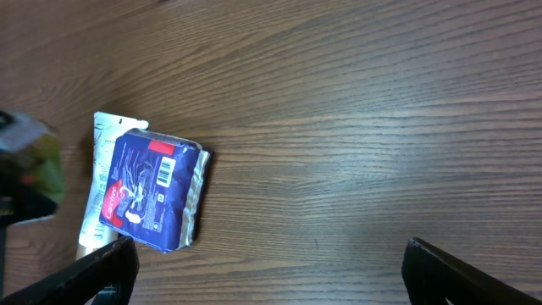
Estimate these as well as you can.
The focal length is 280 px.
**If the picture were mirrored horizontally, on which side of the green packet seen at [30, 169] would the purple pack show up, right or left?
(A) left (B) right**
(A)

**In the camera image, which way should you not move to go from the purple pack toward the green packet seen at [30, 169], right or left?
(A) left (B) right**
(B)

